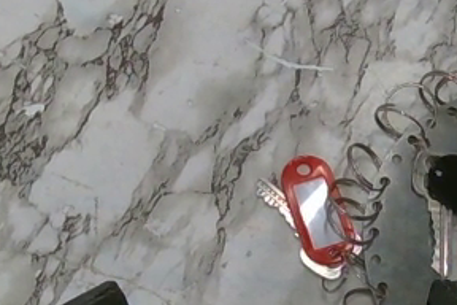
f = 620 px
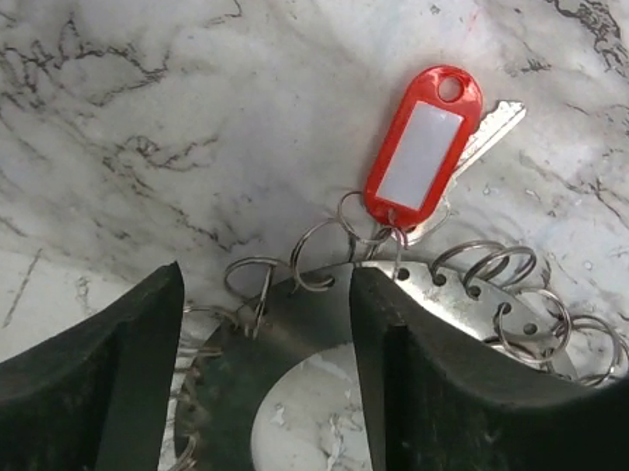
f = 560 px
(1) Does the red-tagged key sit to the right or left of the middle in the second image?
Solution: Right
